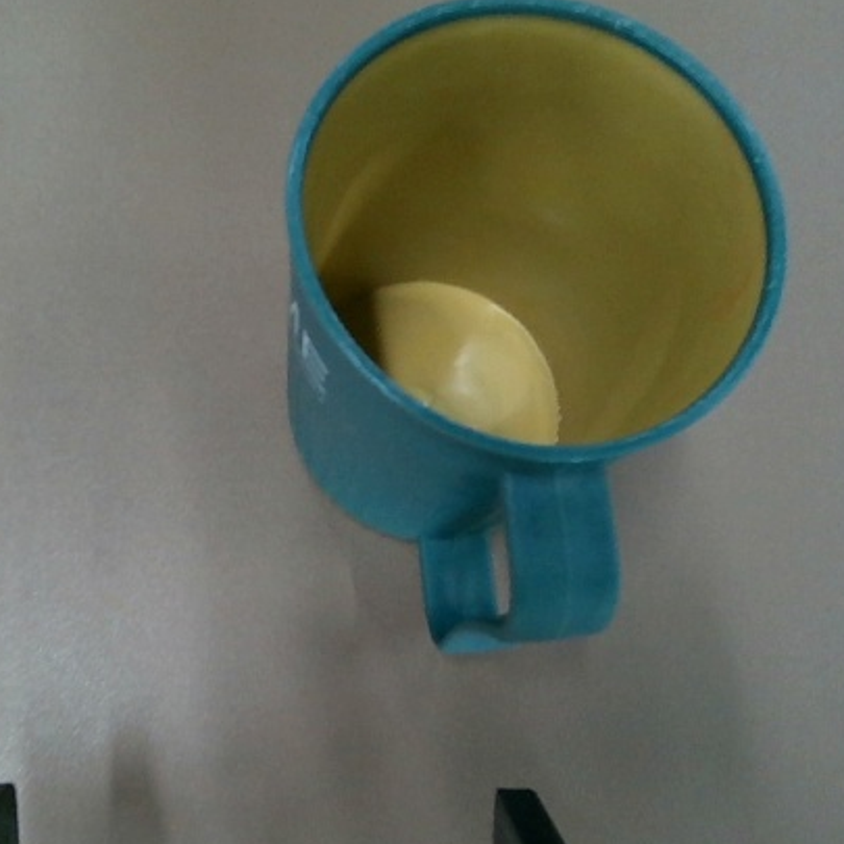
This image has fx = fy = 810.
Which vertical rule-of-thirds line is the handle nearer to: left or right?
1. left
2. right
2
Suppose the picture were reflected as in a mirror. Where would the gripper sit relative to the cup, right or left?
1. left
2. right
2
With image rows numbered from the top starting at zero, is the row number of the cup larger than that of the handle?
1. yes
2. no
2
